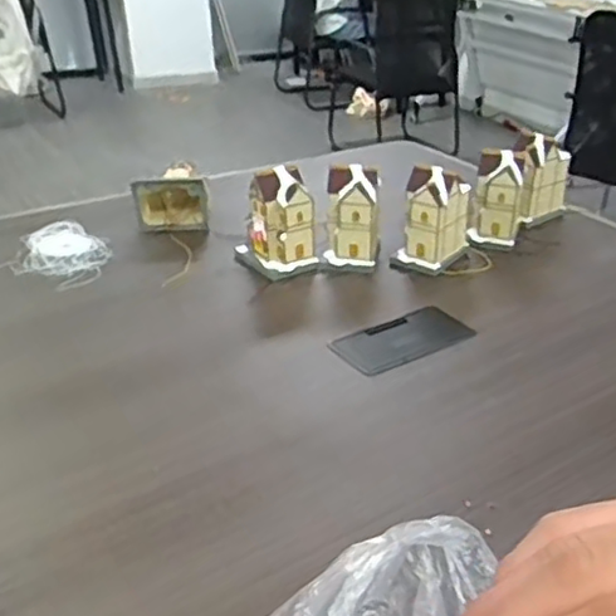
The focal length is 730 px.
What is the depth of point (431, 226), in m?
0.94
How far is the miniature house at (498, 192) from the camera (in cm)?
104.8
